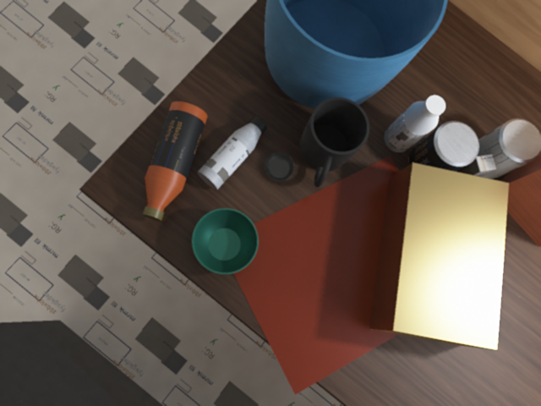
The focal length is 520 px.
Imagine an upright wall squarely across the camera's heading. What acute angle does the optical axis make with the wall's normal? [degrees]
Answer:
76
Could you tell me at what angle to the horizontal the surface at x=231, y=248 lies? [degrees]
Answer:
0
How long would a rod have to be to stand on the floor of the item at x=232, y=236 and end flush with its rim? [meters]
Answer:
0.040
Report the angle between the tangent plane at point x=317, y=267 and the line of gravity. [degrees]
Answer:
90
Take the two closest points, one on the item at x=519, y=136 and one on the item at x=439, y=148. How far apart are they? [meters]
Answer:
0.035
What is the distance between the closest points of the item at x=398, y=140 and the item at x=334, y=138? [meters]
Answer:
0.065
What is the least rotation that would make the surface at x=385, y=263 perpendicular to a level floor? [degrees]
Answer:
0
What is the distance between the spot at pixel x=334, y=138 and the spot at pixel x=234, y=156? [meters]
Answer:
0.181
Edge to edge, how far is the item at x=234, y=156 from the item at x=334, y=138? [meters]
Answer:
0.059
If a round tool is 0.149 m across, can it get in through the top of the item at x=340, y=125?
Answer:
No.
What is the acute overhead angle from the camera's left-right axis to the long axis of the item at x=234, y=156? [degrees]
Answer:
50
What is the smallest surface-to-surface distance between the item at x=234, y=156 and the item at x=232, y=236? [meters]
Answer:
0.039
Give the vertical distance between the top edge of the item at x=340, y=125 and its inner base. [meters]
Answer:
0.101
